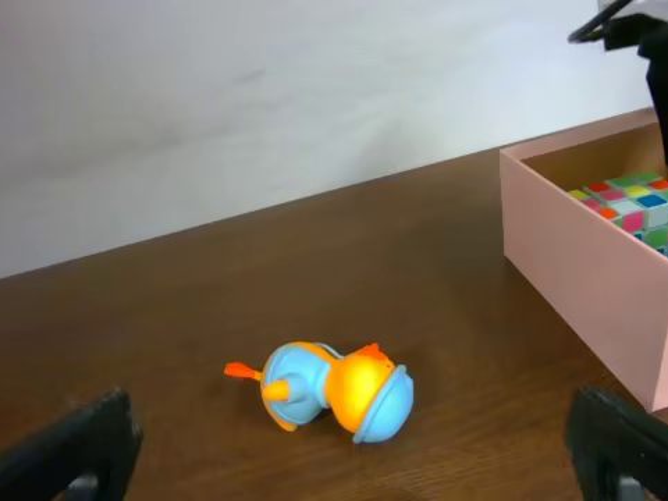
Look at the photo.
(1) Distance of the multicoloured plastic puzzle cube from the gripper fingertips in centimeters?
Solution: The fingertips are 33.3 centimetres from the multicoloured plastic puzzle cube.
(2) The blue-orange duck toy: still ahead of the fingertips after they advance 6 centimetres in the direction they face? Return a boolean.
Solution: true
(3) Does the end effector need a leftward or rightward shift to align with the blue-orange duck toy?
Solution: Left.
